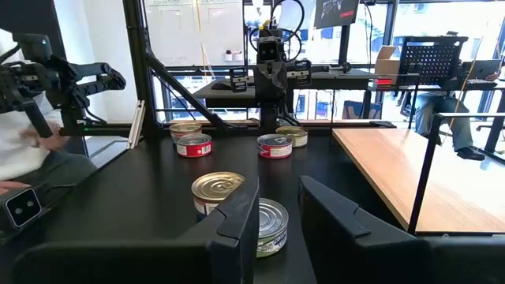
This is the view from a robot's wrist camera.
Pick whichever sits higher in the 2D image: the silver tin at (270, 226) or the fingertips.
The fingertips.
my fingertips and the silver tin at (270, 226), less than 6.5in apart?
Nope.
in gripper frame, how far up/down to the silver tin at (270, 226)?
6.3in down.
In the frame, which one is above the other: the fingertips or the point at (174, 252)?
The fingertips.
